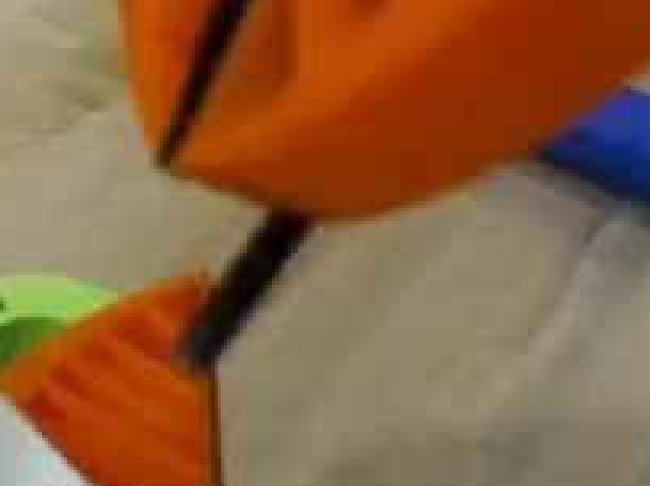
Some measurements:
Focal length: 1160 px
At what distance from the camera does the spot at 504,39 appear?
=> Around 8.4 cm
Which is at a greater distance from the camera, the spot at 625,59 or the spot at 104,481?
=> The spot at 104,481
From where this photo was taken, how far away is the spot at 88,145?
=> Around 52.5 cm
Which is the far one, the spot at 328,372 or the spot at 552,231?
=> The spot at 552,231
